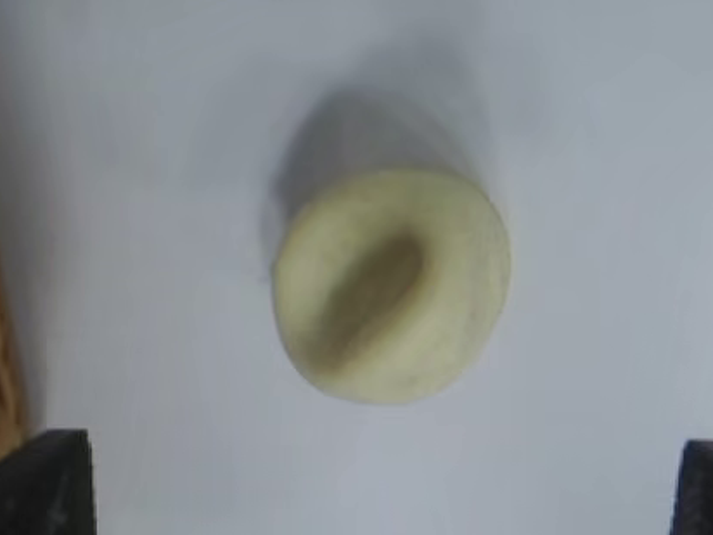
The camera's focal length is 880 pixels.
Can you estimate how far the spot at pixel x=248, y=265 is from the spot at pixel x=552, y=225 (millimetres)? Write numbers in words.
eighty-six millimetres
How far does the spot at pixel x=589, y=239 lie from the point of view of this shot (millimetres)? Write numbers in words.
two hundred thirty-three millimetres
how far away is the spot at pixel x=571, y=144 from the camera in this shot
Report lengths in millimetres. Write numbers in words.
two hundred twenty-eight millimetres
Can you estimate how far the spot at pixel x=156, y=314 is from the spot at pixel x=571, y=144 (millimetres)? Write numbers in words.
one hundred twenty-eight millimetres
